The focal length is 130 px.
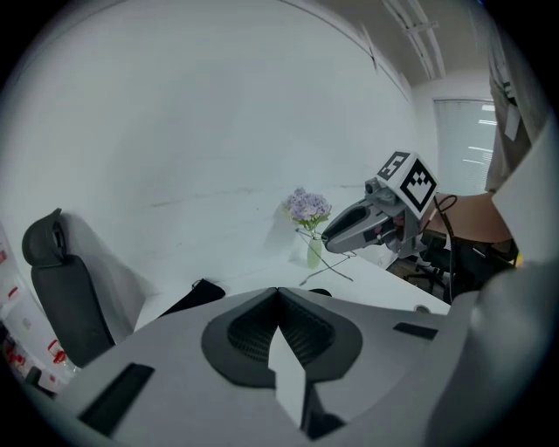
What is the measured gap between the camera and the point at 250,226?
446 millimetres

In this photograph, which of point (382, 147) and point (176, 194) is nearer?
point (176, 194)

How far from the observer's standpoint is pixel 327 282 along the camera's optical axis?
45.9 cm

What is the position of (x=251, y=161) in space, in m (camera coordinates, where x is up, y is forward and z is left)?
(0.195, 0.386, 0.085)

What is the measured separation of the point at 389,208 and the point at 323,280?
0.400 meters

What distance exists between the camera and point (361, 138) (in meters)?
0.569

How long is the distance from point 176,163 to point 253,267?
1.437ft

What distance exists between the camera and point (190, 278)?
39.0cm

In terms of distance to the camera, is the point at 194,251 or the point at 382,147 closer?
the point at 194,251

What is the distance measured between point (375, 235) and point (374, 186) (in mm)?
79

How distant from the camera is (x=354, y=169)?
601 mm

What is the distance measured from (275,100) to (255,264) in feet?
1.982

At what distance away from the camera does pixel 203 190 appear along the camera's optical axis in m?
0.347

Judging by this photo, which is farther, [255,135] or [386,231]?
[255,135]

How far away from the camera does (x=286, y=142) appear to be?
1.364 ft

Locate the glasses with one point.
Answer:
(328,263)

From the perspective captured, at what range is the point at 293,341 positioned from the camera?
0.261ft

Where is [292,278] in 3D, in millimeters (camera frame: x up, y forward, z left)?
(-215, 481, -50)
